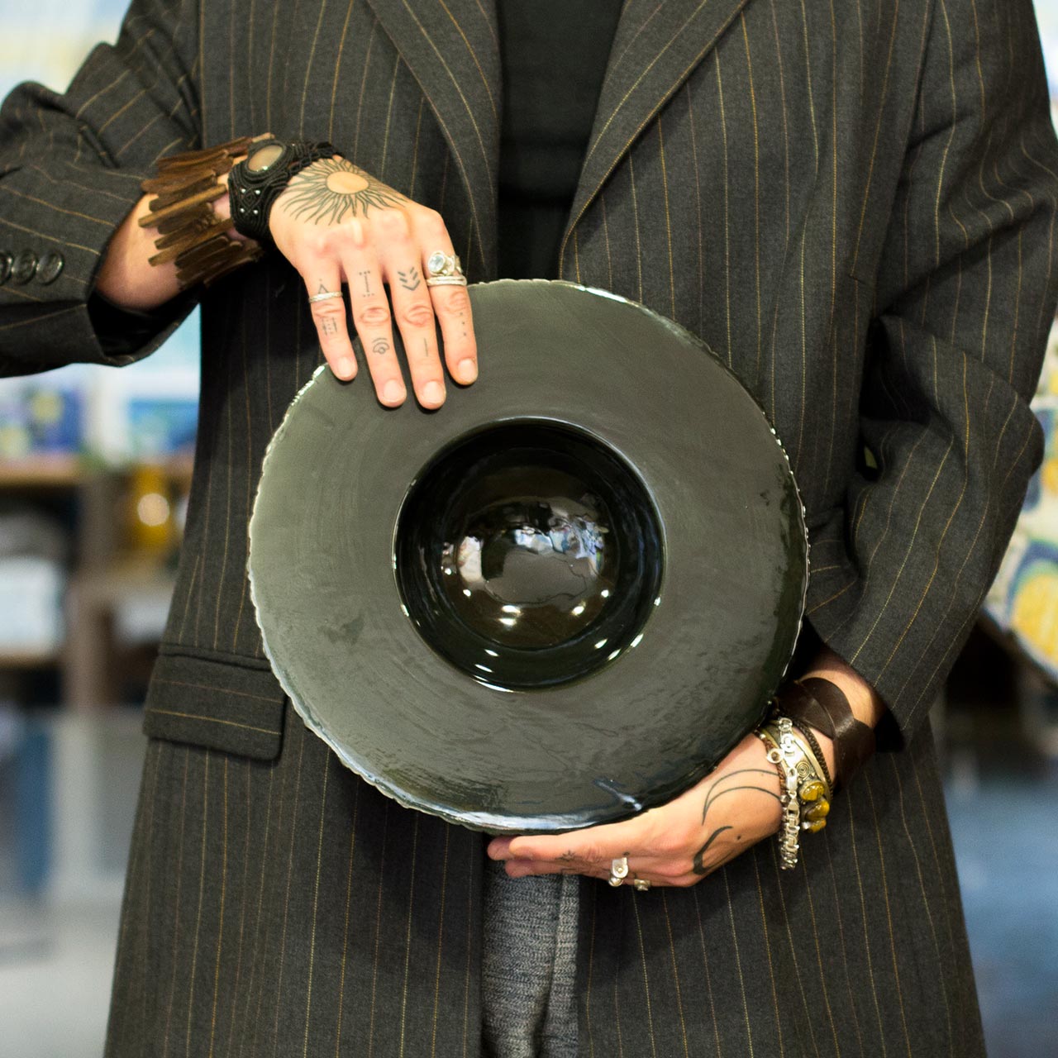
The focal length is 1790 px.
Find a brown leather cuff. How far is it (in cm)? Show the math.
Pixel: (830, 722)
Opposite edges: (793, 680), (862, 764)
Size in the image = √((862 − 793)² + (764 − 680)²) = 109 px
Real size ≈ 5.8 cm
Depth = focal length × real size / size in the image = 1790 × 5.8 / 109 = 95.2 cm
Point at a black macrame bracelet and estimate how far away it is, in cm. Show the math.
Pixel: (268, 182)
Opposite edges: (233, 226), (301, 140)
Size in the image = √((301 − 233)² + (226 − 140)²) = 110 px
Real size ≈ 5.8 cm
Depth = focal length × real size / size in the image = 1790 × 5.8 / 110 = 94.4 cm
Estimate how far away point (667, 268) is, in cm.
98.5
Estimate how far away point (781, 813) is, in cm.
94.0
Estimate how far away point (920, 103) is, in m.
1.038
